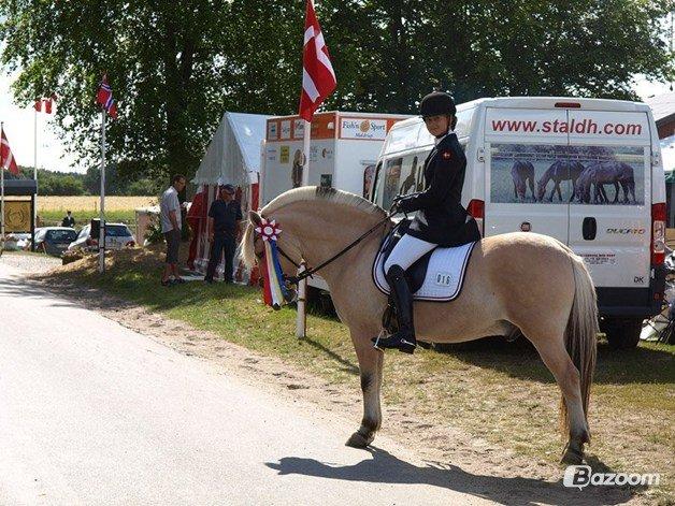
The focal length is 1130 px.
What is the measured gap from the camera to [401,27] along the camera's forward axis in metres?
42.2

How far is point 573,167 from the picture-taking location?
13547mm

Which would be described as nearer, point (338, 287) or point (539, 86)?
point (338, 287)

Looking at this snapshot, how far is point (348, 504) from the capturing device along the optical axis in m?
7.01

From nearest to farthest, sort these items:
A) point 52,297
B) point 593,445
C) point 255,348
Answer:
point 593,445 < point 255,348 < point 52,297

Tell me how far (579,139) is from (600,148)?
0.27 m

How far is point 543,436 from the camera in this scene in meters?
9.41

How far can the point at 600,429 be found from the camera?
31.5 feet

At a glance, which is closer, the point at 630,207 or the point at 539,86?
the point at 630,207

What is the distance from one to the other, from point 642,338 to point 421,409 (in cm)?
631

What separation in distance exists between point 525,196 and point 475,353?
2.17m

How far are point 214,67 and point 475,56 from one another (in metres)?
10.1

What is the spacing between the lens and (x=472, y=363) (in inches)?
528

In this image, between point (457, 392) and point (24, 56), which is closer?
point (457, 392)

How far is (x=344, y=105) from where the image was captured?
4088 centimetres

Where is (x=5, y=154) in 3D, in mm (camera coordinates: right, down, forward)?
(-13614, -4060, 46219)

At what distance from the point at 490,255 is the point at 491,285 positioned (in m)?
0.24

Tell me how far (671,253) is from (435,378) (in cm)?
852

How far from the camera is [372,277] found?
9180mm

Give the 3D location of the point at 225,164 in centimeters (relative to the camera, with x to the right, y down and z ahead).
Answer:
(-269, -211, 2697)

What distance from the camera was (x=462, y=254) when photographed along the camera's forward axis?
886 centimetres

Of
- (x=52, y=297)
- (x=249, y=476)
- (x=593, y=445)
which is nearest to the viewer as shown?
(x=249, y=476)

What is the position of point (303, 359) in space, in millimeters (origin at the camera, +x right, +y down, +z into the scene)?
(-438, 1378, 14578)
